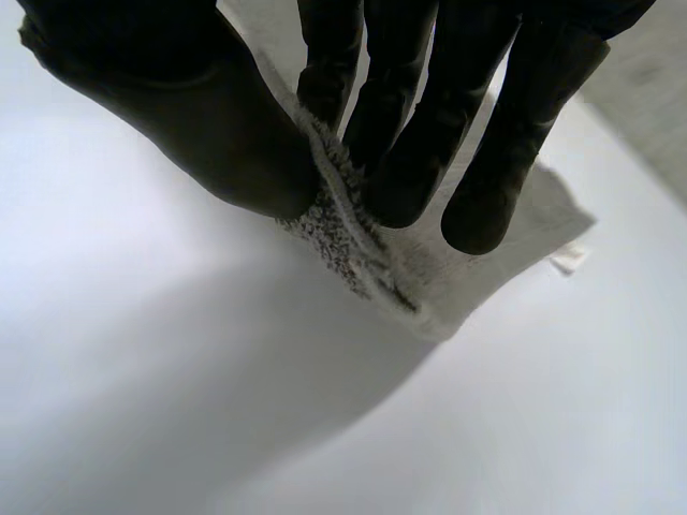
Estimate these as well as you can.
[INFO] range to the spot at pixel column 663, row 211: 51 centimeters
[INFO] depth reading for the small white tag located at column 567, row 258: 34 centimeters
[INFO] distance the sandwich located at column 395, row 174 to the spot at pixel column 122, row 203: not in the image
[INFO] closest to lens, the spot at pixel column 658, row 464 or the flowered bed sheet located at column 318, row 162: not found
